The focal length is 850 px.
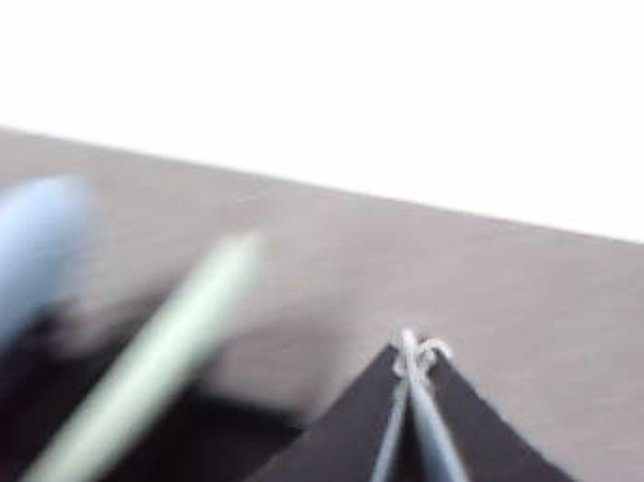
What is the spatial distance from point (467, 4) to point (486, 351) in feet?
1.032

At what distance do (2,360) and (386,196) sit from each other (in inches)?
16.19

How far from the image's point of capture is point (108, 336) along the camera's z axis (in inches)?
28.00

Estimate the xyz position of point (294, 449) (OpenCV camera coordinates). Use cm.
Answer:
(-0.3, 2.3, 9.6)

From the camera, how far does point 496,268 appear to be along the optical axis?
781 millimetres

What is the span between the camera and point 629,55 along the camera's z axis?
0.729m

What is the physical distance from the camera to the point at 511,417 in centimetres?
63.5

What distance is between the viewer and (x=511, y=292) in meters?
0.753

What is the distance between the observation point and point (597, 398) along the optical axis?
64.9 cm

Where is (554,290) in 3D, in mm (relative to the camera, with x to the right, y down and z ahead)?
(210, 46, 752)

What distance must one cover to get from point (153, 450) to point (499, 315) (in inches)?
12.50

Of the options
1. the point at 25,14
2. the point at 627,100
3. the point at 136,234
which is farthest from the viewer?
the point at 25,14

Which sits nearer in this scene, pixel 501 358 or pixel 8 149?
pixel 501 358

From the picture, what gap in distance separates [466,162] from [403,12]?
0.543 feet

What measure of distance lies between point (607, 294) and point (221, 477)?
0.377 m

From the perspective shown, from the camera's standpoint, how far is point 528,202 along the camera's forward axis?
847mm

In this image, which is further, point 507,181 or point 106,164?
point 106,164

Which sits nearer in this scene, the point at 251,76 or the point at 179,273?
the point at 179,273

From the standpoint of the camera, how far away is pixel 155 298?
749 millimetres

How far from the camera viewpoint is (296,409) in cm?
63.1

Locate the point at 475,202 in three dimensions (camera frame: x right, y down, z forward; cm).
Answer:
(15.9, -4.0, 86.9)

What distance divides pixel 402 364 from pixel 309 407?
0.536 meters

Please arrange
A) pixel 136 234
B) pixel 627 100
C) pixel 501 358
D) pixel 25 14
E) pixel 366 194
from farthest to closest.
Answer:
pixel 25 14
pixel 366 194
pixel 136 234
pixel 627 100
pixel 501 358
